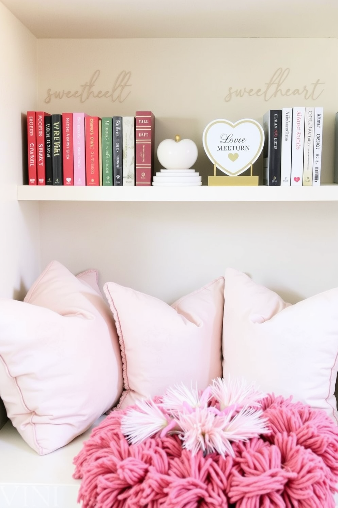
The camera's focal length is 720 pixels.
dist the red book at (144, 147) to the white book at (297, 145) (metres)?
approx 0.46 m

Estimate the distance between the camera and the black book at (272, 146). In metres, please.
I'd estimate 2.14 m.

distance from camera to the red book at (144, 147) (metres)?
Around 2.15 m.

what depth is the dark gray book at (57, 150) at
In metres, please.
Approximately 2.17 m.

How far back from the lens is the white book at (297, 145) (metres)?
I'd estimate 2.13 m.

